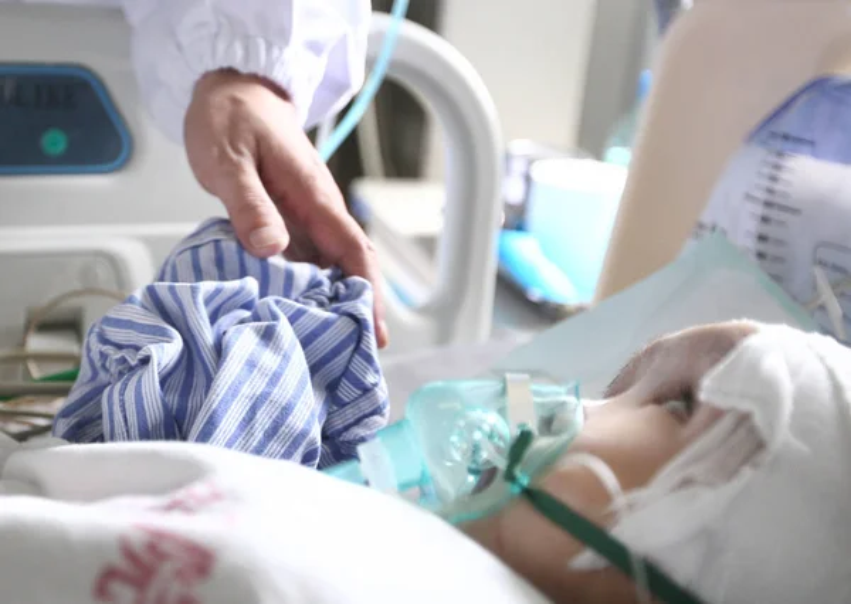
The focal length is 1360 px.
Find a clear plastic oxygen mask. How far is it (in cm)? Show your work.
Position in the image: (467, 443)
Endpoints: (331, 474), (580, 403)
Apparent span = sqrt((580 - 331)^2 + (474 - 403)^2) = 259 px
True span ≈ 14.3 cm
Depth = focal length * true span / apparent span = 1360 * 14.3 / 259 = 75.1 cm
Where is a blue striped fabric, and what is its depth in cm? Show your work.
Position in the image: (233, 358)
Endpoints: (82, 363), (375, 355)
Apparent span = sqrt((375 - 82)^2 + (363 - 355)^2) = 293 px
True span ≈ 17.2 cm
Depth = focal length * true span / apparent span = 1360 * 17.2 / 293 = 79.8 cm
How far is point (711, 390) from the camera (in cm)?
69.2
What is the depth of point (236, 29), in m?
0.957
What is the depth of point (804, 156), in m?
1.001
